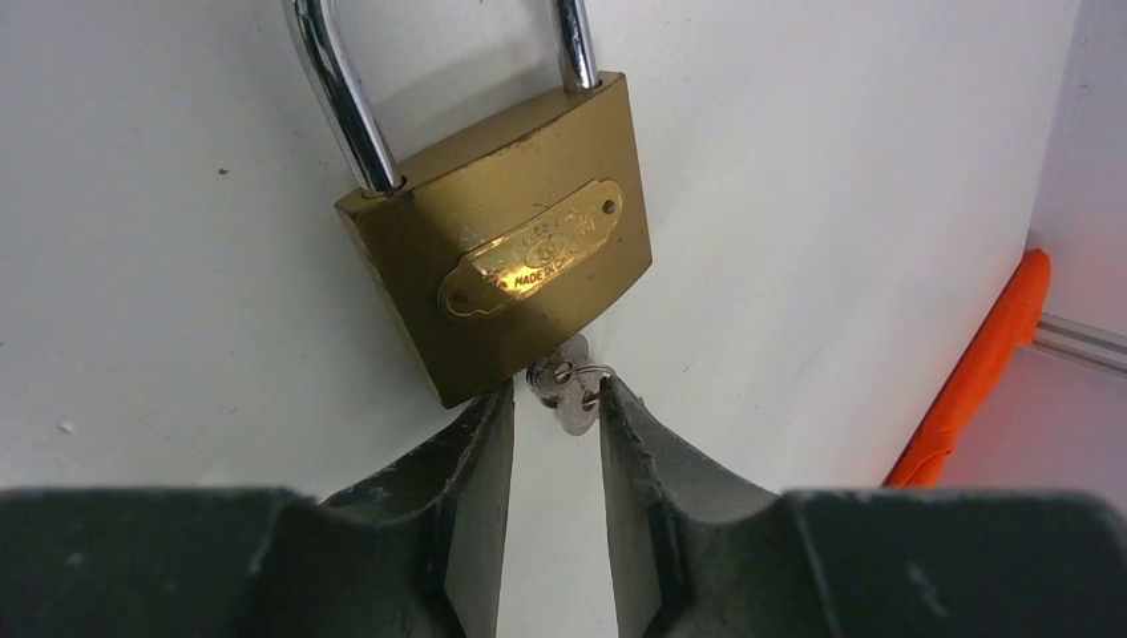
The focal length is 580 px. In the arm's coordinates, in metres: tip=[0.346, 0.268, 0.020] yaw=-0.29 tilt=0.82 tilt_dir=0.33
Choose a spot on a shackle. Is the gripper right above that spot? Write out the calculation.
Shackle: at (334, 80)
Spot straight below the gripper: (545, 379)
Offset right in the image ~ -0.044 m
Offset up in the image ~ 0.075 m
Image right, in the arm's axes = (cos(yaw), sin(yaw)) = (cos(-0.29), sin(-0.29)) = (0.958, -0.286)
Image up, in the arm's axes = (-sin(yaw), cos(yaw)) = (0.286, 0.958)
Move = offset right * image right + offset up * image up = -0.044 * (0.958, -0.286) + 0.075 * (0.286, 0.958) = (-0.021, 0.084) m
Goal = tip + move = (0.346, 0.268) + (-0.021, 0.084) = (0.325, 0.352) m
Length of the move = sqrt((-0.021)**2 + 0.084**2) = 0.087 m
Lined up (within 0.02 m)? 0.087 >= 0.02, so no
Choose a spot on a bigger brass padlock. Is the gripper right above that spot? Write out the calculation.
Bigger brass padlock: at (499, 229)
Spot straight below the gripper: (545, 379)
Offset right in the image ~ -0.019 m
Offset up in the image ~ 0.047 m
Image right, in the arm's axes = (cos(yaw), sin(yaw)) = (cos(-0.29), sin(-0.29)) = (0.958, -0.286)
Image up, in the arm's axes = (-sin(yaw), cos(yaw)) = (0.286, 0.958)
Move = offset right * image right + offset up * image up = -0.019 * (0.958, -0.286) + 0.047 * (0.286, 0.958) = (-0.005, 0.050) m
Goal = tip + move = (0.346, 0.268) + (-0.005, 0.050) = (0.341, 0.318) m
Length of the move = sqrt((-0.005)**2 + 0.050**2) = 0.050 m
Lined up (within 0.02 m)? 0.050 >= 0.02, so no
